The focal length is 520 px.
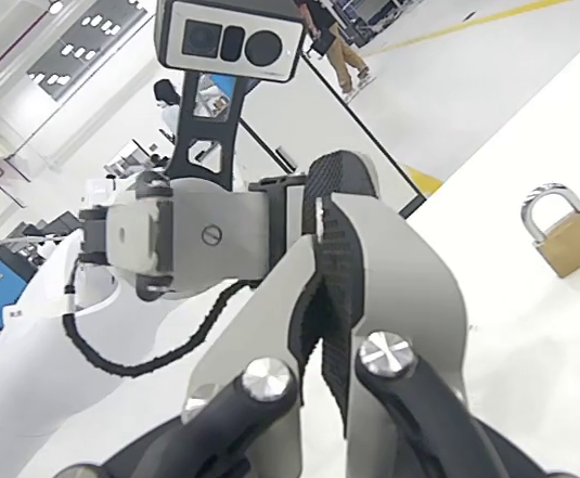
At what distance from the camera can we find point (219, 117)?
28.3 cm

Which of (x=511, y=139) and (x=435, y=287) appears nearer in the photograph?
(x=435, y=287)

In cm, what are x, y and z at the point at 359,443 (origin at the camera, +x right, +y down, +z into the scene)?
(1.2, 3.5, 8.9)

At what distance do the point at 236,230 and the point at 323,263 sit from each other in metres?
0.115

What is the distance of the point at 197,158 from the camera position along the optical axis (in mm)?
327

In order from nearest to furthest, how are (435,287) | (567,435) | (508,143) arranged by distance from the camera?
(435,287), (567,435), (508,143)

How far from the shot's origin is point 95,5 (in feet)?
18.992

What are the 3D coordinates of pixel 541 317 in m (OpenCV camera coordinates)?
(0.164, 0.049, 0.334)

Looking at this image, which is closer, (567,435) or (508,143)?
(567,435)

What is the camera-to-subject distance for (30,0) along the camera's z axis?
5.508 meters

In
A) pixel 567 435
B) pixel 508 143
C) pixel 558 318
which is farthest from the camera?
pixel 508 143

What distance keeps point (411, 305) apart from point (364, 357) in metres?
0.014

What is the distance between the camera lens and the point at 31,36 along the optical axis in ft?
18.625

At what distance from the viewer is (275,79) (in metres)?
0.253

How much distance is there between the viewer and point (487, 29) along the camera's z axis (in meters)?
3.508

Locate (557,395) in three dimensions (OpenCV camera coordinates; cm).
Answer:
(14.8, 8.5, 28.3)

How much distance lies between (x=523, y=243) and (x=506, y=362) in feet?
0.376

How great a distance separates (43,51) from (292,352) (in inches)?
262.29

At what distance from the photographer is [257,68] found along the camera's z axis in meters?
0.247

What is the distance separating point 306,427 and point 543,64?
246.9 cm

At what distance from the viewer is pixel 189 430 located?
3.07 inches

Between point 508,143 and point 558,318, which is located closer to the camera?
point 558,318

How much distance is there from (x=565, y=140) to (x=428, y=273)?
0.442 meters
